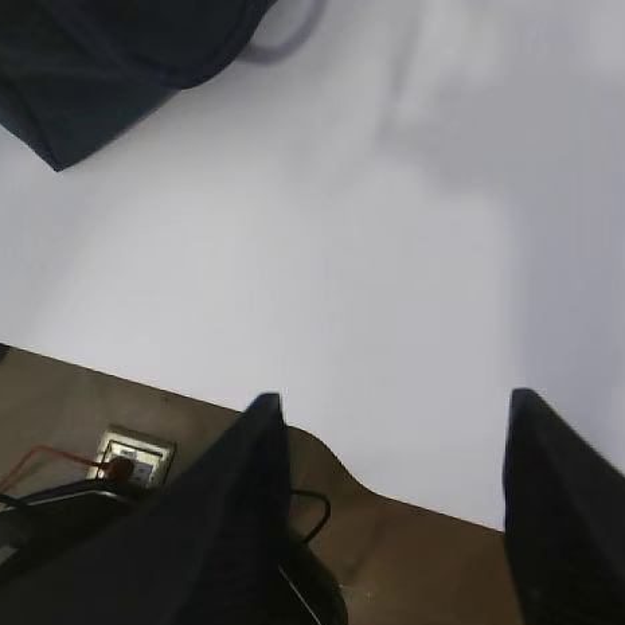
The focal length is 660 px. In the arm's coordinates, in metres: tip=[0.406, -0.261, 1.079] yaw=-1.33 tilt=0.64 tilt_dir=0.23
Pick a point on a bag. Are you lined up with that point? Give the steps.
Bag: pixel (89, 61)
Where the gripper would land, going straight down: (382, 441)
Offset right in the image ≈ -0.175 m
Offset up in the image ≈ 0.225 m
Image right, in the arm's axes = (cos(yaw), sin(yaw)) = (cos(-1.33), sin(-1.33)) = (0.238, -0.971)
Image up, in the arm's axes = (-sin(yaw), cos(yaw)) = (0.971, 0.238)
Move = offset right × image right + offset up × image up = -0.175 × (0.238, -0.971) + 0.225 × (0.971, 0.238) = (0.177, 0.223) m
Goal = tip + move = (0.406, -0.261) + (0.177, 0.223) = (0.583, -0.038) m
Length of the move = √(0.177² + 0.223²) = 0.285 m
Lined up (within 0.02 m)? 0.285 ≥ 0.02, so no
